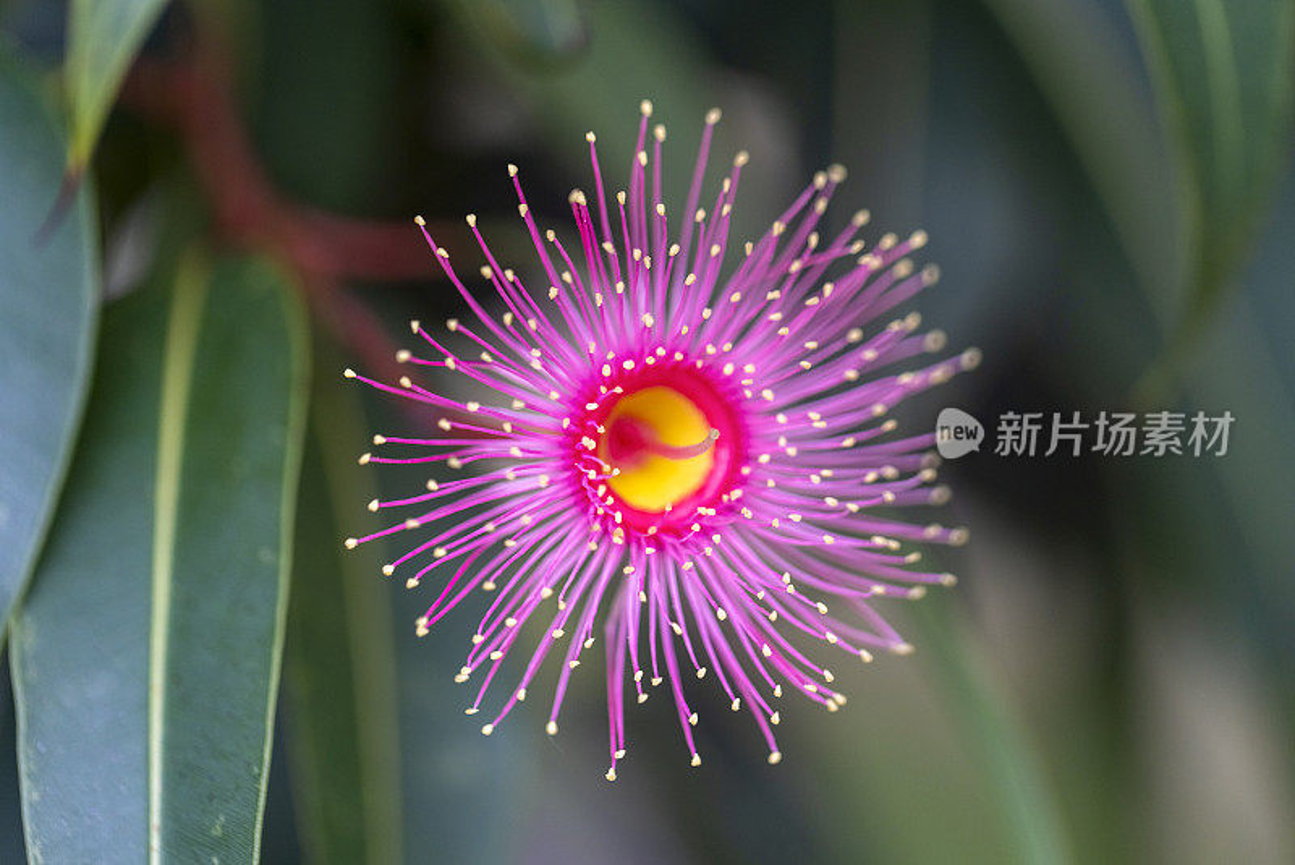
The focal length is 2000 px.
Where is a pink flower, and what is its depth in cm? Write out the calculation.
Position in the image: (677, 447)
Endpoints: (458, 676), (920, 234)
Span in the image = √((920 − 458)² + (676 − 234)²) = 639 px
Physical span ≈ 4.1 cm
Distance from the camera = focal length × physical span ÷ span in the image = 2000 × 4.1 ÷ 639 = 12.8 cm
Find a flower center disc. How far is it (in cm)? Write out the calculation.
Position in the image: (669, 447)
Endpoints: (649, 527), (688, 370)
Span in the image = √((688 − 649)² + (527 − 370)²) = 162 px
Physical span ≈ 1.1 cm
Distance from the camera = focal length × physical span ÷ span in the image = 2000 × 1.1 ÷ 162 = 13.6 cm
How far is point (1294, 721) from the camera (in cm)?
15.9
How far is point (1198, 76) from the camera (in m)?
0.120
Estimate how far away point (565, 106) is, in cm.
15.2
